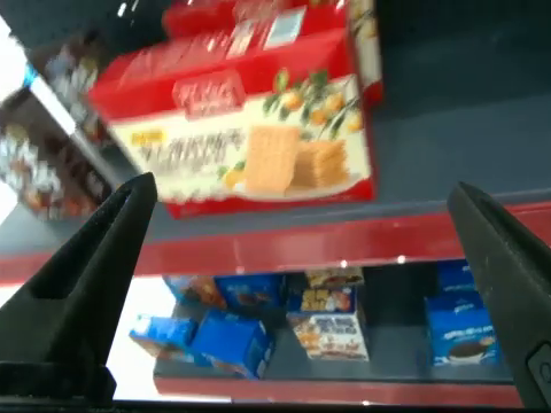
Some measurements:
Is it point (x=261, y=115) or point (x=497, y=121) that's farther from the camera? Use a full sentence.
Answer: From the camera's viewpoint, the farther of point (x=261, y=115) and point (x=497, y=121) is point (x=497, y=121).
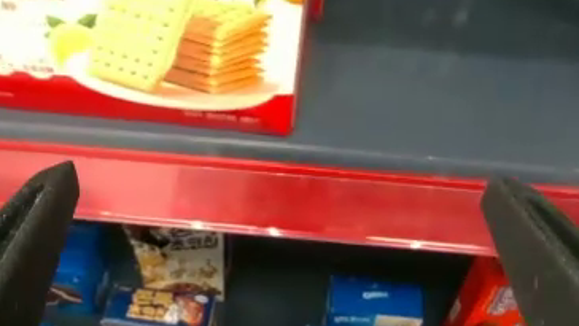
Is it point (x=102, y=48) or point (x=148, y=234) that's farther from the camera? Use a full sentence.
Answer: From the camera's viewpoint, the farther of point (x=102, y=48) and point (x=148, y=234) is point (x=148, y=234).
